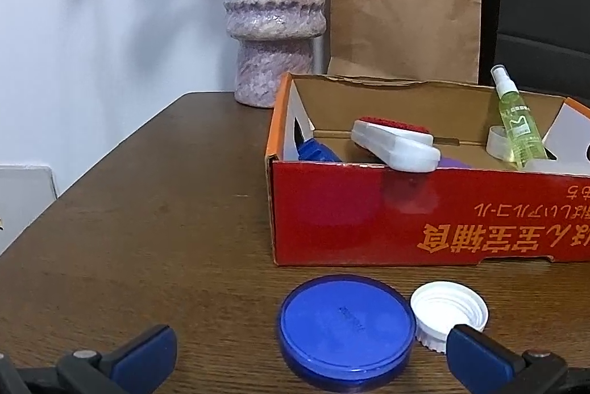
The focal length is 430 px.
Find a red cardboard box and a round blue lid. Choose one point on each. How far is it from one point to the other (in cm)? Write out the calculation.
Red cardboard box: at (350, 212), depth ≈ 23.7 cm
Round blue lid: at (344, 327), depth ≈ 19.7 cm
Gap across the image ≈ 5.6 cm
Depth gap = 23.7 − 19.7 = 4.0 cm
Distance = √(gap across the image² + depth gap²) = √(5.6² + 4.0²) = 6.9 cm
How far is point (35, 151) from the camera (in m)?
0.744
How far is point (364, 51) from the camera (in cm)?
53.9
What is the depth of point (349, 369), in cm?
17.6
